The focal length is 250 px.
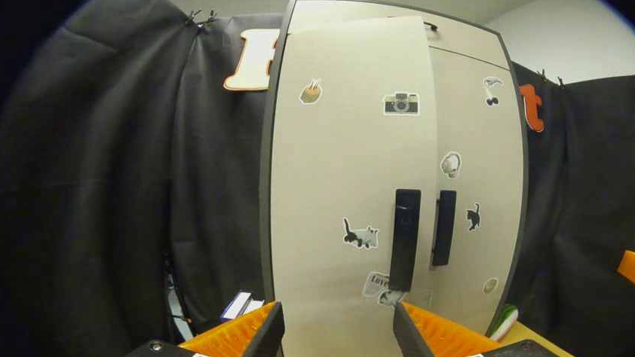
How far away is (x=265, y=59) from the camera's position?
2.396 feet

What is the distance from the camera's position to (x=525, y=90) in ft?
2.167

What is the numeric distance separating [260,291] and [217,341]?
0.801 meters

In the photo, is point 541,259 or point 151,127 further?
point 541,259

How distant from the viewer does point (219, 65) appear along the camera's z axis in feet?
2.420

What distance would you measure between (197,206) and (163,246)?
0.643 ft

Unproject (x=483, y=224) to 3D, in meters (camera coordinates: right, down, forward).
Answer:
(0.281, 0.082, 0.332)

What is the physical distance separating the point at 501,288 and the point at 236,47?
112.4 centimetres

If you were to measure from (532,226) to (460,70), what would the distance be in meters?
0.825

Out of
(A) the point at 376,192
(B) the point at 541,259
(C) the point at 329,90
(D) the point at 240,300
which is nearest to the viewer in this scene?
(A) the point at 376,192

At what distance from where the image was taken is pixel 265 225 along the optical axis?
37.4cm

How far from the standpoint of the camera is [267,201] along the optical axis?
0.373 metres

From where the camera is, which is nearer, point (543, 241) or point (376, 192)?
point (376, 192)

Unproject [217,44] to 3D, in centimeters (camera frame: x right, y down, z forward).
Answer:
(-39.7, -59.5, 74.1)

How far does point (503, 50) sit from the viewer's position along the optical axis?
343 mm

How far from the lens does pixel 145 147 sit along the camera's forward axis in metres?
0.569

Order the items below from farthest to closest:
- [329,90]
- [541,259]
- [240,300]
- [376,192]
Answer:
[541,259]
[240,300]
[329,90]
[376,192]

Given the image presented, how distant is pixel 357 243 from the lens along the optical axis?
0.309m

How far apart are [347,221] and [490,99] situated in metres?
0.367

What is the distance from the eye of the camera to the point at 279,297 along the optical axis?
360 mm

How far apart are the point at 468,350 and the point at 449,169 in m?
0.322

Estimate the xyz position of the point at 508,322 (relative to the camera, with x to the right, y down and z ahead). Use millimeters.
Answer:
(554, 469, 410)

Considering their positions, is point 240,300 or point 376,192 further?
point 240,300
